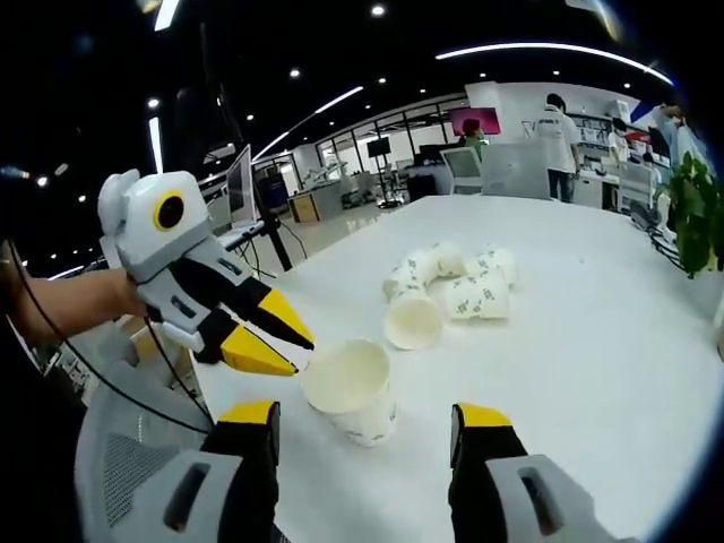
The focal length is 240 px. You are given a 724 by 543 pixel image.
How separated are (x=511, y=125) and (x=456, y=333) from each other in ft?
17.08

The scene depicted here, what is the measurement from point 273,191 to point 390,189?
9.476 feet

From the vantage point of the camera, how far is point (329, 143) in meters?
5.11

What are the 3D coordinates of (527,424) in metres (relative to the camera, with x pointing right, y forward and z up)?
(0.157, 0.163, -0.127)

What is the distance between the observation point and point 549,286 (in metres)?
0.32

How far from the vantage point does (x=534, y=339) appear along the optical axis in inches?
9.62

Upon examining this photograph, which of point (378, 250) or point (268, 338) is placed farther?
point (378, 250)

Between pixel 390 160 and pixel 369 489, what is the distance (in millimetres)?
5873

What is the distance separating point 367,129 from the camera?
485.0cm

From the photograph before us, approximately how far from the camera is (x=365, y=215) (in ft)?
14.29

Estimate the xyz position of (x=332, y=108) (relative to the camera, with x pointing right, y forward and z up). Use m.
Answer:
(-0.724, 4.151, 4.167)

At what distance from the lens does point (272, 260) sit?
11.373 feet

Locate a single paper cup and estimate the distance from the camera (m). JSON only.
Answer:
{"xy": [353, 388], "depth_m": 0.178}

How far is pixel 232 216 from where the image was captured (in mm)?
795

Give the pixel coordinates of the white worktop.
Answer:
(588, 339)

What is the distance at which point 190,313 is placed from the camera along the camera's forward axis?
132 millimetres

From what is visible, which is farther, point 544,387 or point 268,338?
point 268,338

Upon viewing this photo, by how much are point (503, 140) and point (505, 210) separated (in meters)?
4.35

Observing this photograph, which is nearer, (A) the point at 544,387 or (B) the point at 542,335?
(A) the point at 544,387
